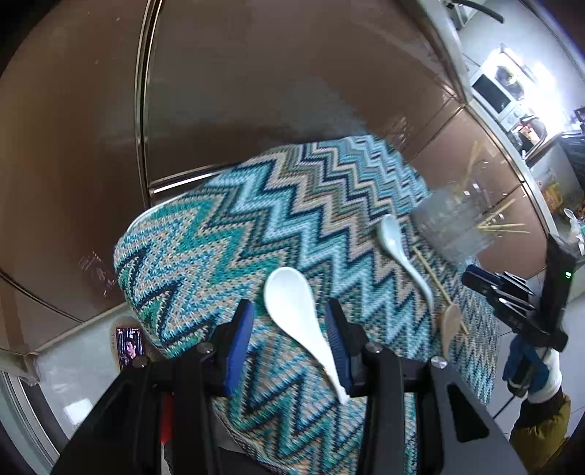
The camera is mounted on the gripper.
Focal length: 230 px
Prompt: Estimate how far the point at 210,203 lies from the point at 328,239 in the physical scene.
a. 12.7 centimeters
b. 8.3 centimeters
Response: a

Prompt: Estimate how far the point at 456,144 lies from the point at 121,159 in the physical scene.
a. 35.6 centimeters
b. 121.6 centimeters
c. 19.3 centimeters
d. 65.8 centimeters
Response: b

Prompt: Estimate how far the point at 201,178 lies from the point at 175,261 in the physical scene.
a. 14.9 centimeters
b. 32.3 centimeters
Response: a

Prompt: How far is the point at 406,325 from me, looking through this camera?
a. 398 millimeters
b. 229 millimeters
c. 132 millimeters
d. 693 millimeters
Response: b

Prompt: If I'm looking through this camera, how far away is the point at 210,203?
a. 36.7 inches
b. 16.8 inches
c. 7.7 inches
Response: c

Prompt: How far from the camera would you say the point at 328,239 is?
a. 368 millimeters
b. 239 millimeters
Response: b

